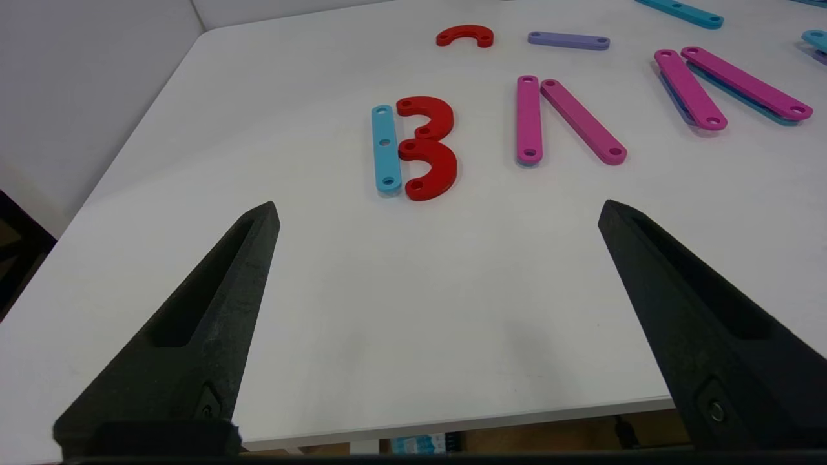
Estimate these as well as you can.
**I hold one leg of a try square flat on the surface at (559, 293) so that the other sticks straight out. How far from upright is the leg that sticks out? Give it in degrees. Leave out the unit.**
0

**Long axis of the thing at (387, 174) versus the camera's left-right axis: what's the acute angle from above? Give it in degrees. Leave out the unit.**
84

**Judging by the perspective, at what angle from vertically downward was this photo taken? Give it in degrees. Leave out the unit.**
42

